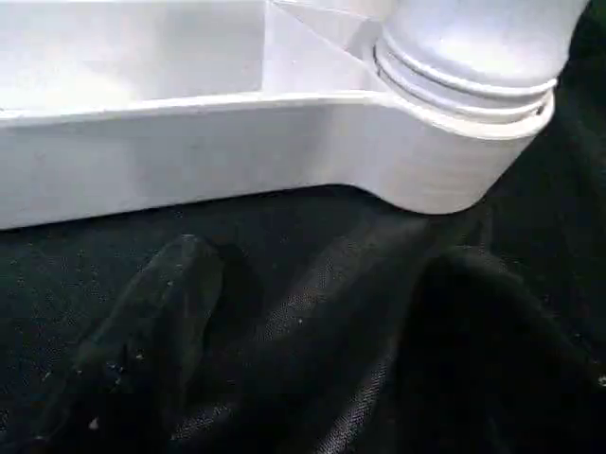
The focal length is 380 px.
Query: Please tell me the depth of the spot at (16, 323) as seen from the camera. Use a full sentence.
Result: Relative to the camera, the spot at (16, 323) sits at a depth of 4.2 inches.
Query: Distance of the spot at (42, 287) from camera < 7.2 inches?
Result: Yes.
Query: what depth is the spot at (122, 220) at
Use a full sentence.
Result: Seen from the camera, the spot at (122, 220) lies at a depth of 5.2 inches.
